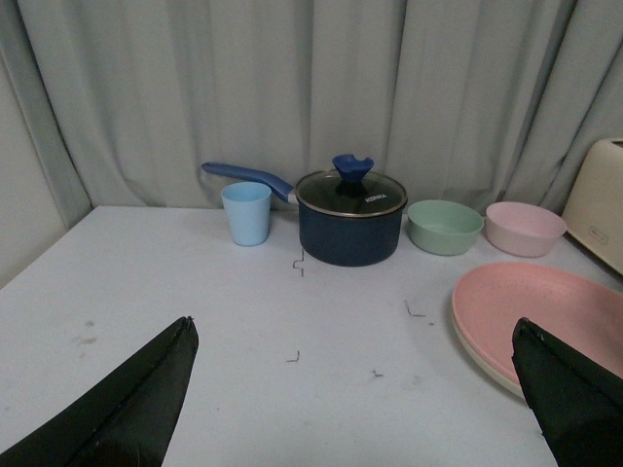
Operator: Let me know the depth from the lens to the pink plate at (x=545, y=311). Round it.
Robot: 49cm
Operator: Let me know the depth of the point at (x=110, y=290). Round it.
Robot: 53cm
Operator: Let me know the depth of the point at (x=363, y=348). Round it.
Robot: 44cm
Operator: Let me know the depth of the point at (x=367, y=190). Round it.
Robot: 57cm
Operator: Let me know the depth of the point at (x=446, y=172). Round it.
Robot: 65cm
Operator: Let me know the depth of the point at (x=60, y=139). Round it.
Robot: 63cm
